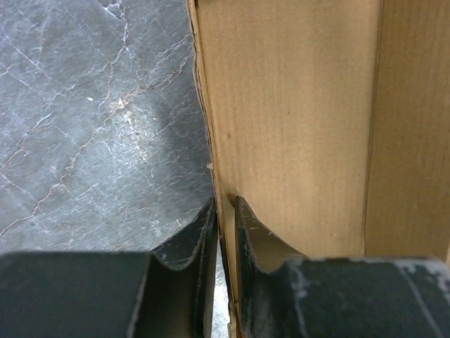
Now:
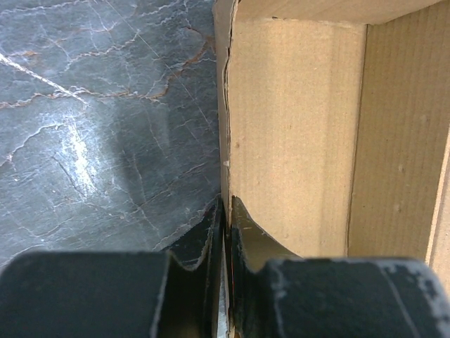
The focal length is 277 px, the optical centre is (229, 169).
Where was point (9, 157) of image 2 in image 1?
out of view
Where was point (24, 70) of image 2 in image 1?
out of view
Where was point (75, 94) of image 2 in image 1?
out of view
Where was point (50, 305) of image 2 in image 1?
on the gripper
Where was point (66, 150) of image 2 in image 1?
out of view
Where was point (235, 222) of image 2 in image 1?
on the gripper
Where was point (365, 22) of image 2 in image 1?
out of view
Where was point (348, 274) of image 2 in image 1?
on the gripper
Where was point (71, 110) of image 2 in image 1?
out of view
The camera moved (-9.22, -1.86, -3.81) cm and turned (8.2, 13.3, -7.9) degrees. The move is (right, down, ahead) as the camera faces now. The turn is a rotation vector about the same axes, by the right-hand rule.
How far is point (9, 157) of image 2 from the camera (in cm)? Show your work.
Match in image 1: out of view, so can't triangulate
Depth ≈ 11.6 cm
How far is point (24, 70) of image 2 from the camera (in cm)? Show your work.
Match in image 1: out of view, so can't triangulate
Depth ≈ 11.1 cm
